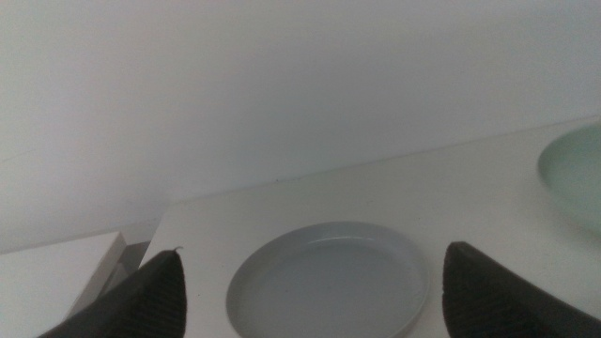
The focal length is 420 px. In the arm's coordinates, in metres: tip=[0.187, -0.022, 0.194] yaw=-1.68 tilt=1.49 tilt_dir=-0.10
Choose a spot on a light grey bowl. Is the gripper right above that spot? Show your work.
Light grey bowl: pixel (324, 283)
Where the gripper would land: below the image
Error right in the image ≈ -0.011 m
Error up in the image ≈ 0.233 m
Image right, in the arm's axes = (cos(yaw), sin(yaw)) = (cos(-1.68), sin(-1.68)) = (-0.109, -0.994)
Image up, in the arm's axes = (-sin(yaw), cos(yaw)) = (0.994, -0.109)
Move = error right × image right + error up × image up = -0.011 × (-0.109, -0.994) + 0.233 × (0.994, -0.109) = (0.233, -0.014) m
Goal = tip + move = (0.187, -0.022) + (0.233, -0.014) = (0.420, -0.036) m
Length of the move = √(0.233² + (-0.014)²) = 0.233 m
Lined up (within 0.02 m)? 0.233 ≥ 0.02, so no
